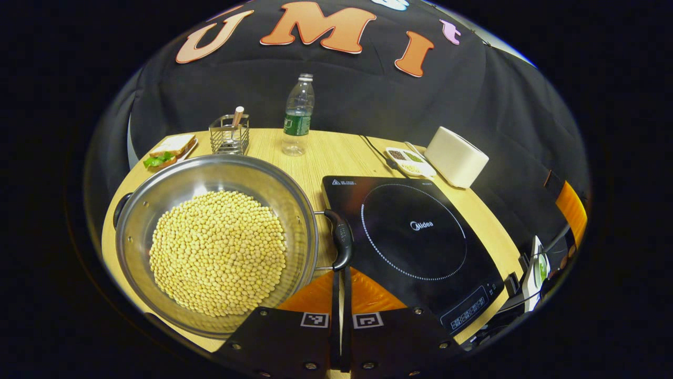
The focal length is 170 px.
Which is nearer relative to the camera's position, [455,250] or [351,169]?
[455,250]

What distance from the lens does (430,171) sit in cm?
44.3

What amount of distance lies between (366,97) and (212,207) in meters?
0.582

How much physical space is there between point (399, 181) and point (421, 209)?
0.242 ft

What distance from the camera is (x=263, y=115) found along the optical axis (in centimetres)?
53.4

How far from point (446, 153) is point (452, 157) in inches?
1.22

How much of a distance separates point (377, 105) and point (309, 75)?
13.01 inches

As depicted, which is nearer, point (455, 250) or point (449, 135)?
point (455, 250)

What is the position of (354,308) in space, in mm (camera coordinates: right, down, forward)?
(10, 73, 72)

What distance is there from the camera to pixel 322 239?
22.7 centimetres

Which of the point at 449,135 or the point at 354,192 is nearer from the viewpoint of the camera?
the point at 354,192

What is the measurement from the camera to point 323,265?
19.2cm

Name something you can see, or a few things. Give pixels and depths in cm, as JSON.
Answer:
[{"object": "induction cooktop", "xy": [415, 241], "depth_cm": 18.9}]

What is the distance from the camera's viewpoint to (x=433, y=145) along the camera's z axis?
515mm

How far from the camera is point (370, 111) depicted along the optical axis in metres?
0.543

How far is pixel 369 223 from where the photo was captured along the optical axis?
0.657ft

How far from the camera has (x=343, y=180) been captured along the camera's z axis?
259 mm

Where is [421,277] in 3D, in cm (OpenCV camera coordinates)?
(9.5, 10.7, 14.7)
